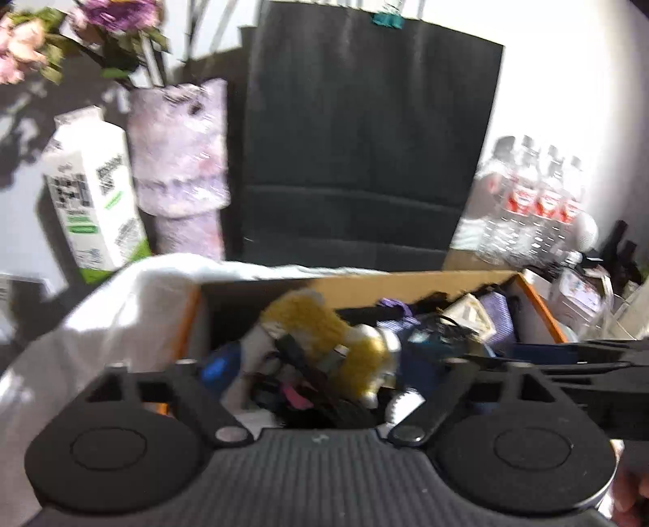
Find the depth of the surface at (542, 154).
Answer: Approximately 14.2 inches
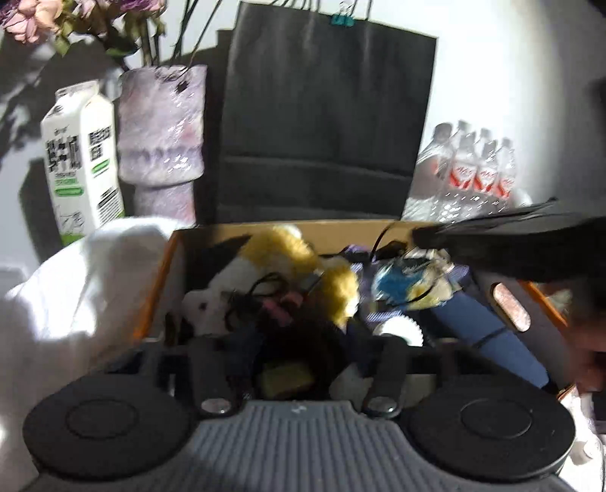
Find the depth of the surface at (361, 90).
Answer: Approximately 11.4 inches
